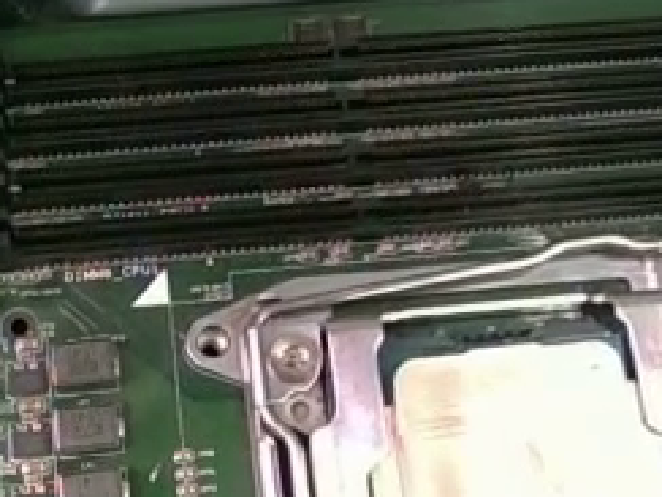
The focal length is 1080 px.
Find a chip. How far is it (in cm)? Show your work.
Pixel: (82, 362)
Edges: (50, 365), (118, 365)
Size in the image = 118 - 50 = 68 px
Actual size ≈ 1.1 cm
Depth = focal length * actual size / size in the image = 1080 * 1.1 / 68 = 17.5 cm
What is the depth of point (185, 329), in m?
0.182
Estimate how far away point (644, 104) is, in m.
0.194
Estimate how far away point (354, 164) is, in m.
0.190
